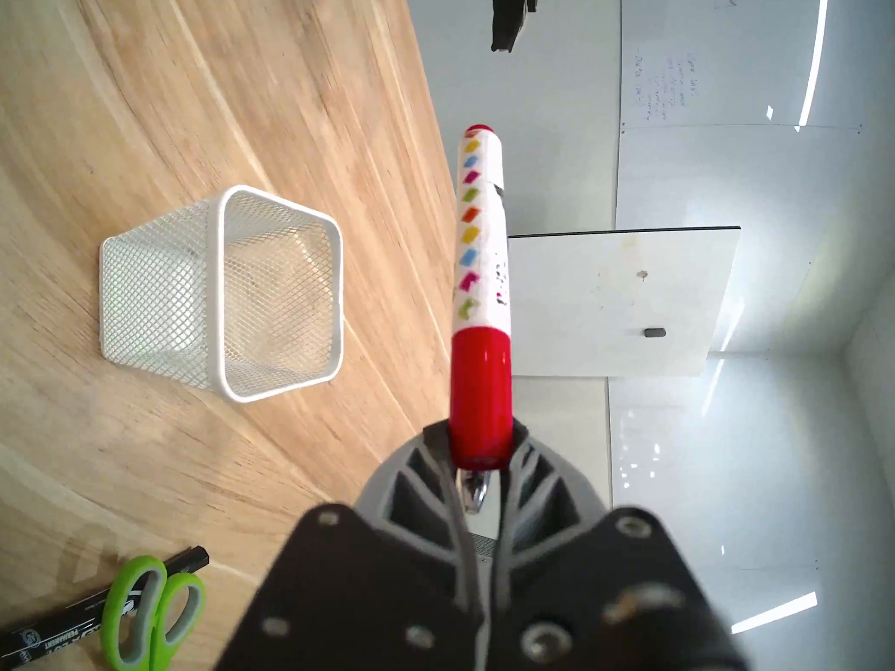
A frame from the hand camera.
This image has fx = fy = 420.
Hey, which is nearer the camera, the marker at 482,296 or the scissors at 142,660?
The marker is closer to the camera.
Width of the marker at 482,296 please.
Close to 1.6 cm.
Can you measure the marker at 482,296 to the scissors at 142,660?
My estimate is 28.2 cm.
